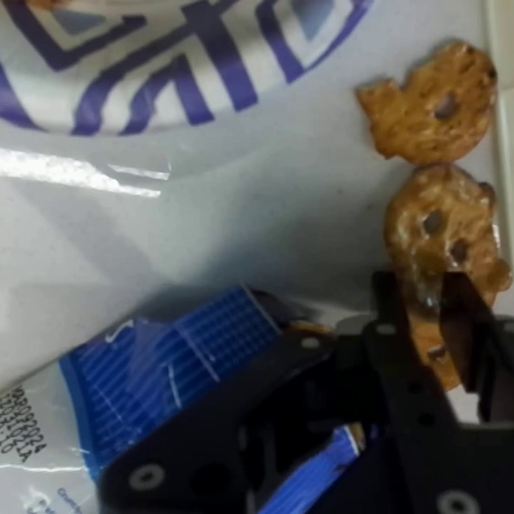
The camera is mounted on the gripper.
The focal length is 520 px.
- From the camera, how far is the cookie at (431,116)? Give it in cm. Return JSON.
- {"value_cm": 16.0}
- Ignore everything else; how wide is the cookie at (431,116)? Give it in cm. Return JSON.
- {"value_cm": 4.2}
